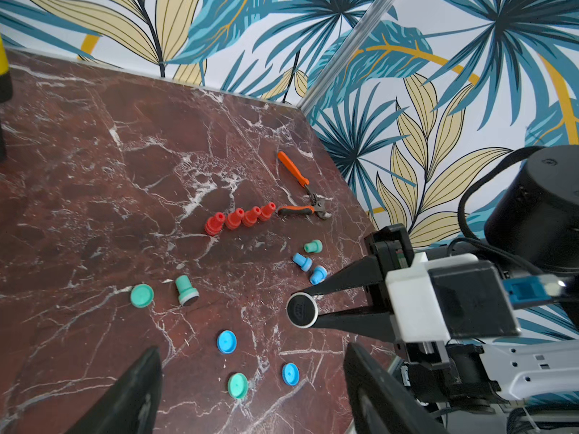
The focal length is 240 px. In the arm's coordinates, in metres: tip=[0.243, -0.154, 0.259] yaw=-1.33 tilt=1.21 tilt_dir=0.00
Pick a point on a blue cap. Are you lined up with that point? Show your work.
Blue cap: at (227, 342)
Where the gripper would land, going straight down: (128, 396)
Gap right in the image ~ 0.111 m
Gap up in the image ~ 0.062 m
Image right, in the arm's axes = (cos(yaw), sin(yaw)) = (cos(-1.33), sin(-1.33)) = (0.238, -0.971)
Image up, in the arm's axes = (-sin(yaw), cos(yaw)) = (0.971, 0.238)
Move = gap right * image right + gap up * image up = 0.111 * (0.238, -0.971) + 0.062 * (0.971, 0.238) = (0.087, -0.093) m
Target = tip + move = (0.243, -0.154) + (0.087, -0.093) = (0.330, -0.247) m
Length of the move = sqrt(0.087**2 + (-0.093)**2) = 0.127 m
Lined up (within 0.02 m)? 0.127 >= 0.02, so no
